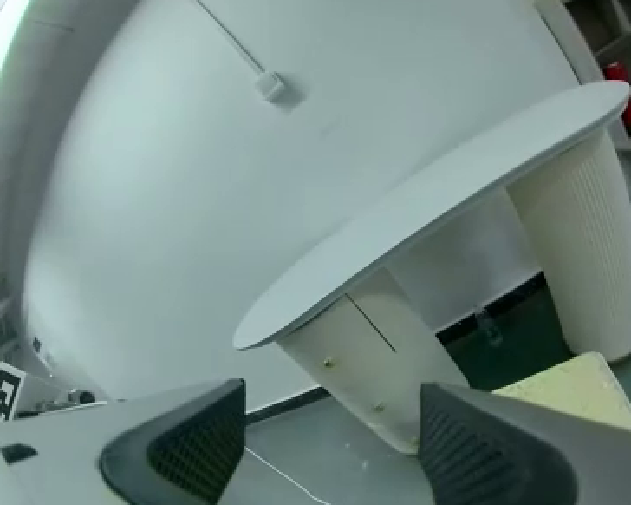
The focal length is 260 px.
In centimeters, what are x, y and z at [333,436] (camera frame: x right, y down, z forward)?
(7.9, 86.1, 106.9)

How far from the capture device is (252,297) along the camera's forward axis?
1281 millimetres

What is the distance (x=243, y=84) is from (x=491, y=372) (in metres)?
1.51

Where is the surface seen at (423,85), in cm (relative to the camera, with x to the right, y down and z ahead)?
(39.1, -61.4, 82.6)

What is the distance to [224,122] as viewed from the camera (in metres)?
1.01

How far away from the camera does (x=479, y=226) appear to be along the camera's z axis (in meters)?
0.91

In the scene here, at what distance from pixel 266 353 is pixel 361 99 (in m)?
1.31

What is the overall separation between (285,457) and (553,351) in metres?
1.30

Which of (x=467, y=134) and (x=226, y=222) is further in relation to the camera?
(x=226, y=222)

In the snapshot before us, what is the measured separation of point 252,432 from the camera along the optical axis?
1.42 metres

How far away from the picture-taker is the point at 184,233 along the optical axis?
1236 mm

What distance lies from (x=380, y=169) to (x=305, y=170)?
29.3 centimetres

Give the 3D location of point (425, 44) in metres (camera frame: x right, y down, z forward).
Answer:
(0.394, -0.766, 0.769)

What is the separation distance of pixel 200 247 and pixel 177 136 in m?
0.54

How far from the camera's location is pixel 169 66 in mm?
970

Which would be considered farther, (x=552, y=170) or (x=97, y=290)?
(x=97, y=290)

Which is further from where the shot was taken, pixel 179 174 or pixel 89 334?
pixel 89 334

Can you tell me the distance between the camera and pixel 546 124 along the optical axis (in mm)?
366

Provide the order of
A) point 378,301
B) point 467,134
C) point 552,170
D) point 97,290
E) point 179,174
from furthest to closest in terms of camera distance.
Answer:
point 97,290, point 179,174, point 467,134, point 378,301, point 552,170

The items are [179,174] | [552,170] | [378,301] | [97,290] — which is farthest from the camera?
[97,290]

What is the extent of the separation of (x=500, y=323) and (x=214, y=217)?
138.0cm

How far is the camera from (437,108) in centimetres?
84.4

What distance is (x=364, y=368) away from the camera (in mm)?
644
